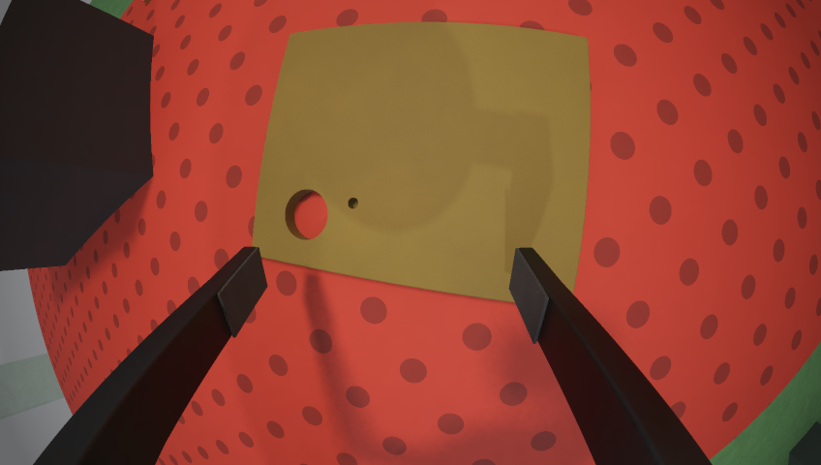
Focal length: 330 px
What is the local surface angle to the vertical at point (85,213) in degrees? 0
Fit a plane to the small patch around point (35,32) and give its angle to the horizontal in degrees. 90
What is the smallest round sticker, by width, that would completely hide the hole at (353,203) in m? 0.005
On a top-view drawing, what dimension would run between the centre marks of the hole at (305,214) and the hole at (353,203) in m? 0.026
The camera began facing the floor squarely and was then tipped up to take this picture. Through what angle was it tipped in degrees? 13
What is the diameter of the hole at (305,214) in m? 0.025
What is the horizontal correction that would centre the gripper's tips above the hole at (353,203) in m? 0.036
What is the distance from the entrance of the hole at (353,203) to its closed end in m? 0.006
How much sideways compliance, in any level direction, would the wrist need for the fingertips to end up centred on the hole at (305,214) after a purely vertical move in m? 0.053
